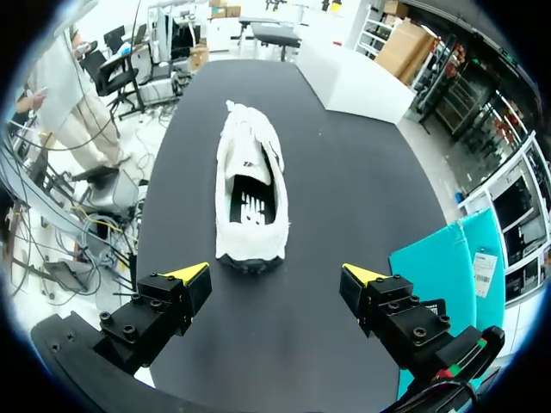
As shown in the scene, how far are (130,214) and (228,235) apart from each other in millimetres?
1018

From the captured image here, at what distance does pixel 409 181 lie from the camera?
1.237 feet

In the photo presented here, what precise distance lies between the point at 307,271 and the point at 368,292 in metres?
0.191

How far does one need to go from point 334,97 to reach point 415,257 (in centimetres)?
42.3

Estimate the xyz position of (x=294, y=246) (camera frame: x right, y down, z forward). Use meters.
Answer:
(0.026, 0.064, 0.257)

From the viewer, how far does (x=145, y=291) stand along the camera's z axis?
0.061 m

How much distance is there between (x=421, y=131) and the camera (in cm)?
229.3

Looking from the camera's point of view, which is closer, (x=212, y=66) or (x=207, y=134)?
(x=207, y=134)

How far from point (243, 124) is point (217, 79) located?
0.385 meters

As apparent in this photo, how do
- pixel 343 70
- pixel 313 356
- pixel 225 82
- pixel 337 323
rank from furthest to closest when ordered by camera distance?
pixel 225 82
pixel 343 70
pixel 337 323
pixel 313 356

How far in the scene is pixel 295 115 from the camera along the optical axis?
16.12 inches

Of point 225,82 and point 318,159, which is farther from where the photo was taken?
point 225,82

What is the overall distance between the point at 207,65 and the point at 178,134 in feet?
1.436

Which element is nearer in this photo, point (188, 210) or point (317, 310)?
point (317, 310)

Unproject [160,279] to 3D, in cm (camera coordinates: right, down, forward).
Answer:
(-5.6, 3.7, 7.0)

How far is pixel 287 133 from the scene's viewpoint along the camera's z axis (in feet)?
1.220

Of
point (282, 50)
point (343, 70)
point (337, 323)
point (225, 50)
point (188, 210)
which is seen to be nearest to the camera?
point (337, 323)

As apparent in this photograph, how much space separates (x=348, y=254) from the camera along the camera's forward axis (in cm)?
26.4

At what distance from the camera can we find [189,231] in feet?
0.796

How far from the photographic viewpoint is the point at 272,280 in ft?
0.753

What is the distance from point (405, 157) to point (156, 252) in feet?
2.075

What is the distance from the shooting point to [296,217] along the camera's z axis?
28.1 cm

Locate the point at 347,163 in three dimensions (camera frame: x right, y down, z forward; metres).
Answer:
(0.151, -0.083, 0.359)
